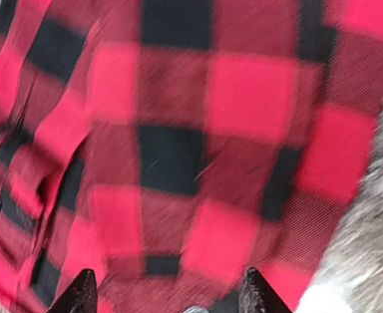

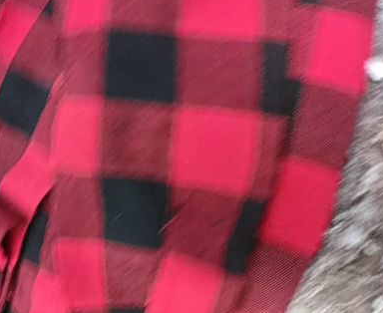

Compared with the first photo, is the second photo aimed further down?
No
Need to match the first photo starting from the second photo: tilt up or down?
Down
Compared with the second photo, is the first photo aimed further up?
No
